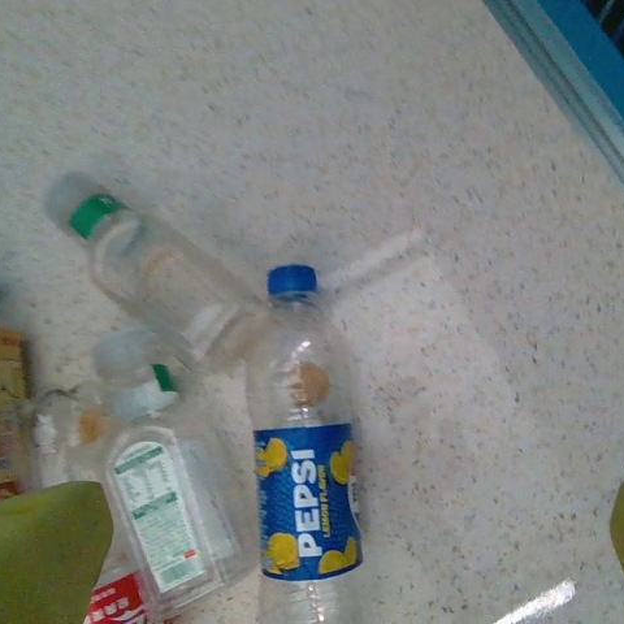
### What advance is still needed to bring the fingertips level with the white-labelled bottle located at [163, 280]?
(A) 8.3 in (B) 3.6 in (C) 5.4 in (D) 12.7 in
(A) 8.3 in

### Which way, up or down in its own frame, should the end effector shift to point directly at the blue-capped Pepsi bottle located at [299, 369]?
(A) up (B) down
(B) down

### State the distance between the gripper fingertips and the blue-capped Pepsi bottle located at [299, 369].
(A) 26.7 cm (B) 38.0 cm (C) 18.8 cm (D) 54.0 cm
(C) 18.8 cm

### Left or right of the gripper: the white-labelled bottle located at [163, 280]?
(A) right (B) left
(B) left

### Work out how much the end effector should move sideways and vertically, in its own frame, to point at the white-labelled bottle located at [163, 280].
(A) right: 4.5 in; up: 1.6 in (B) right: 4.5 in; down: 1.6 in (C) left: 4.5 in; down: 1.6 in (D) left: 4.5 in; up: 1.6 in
(C) left: 4.5 in; down: 1.6 in

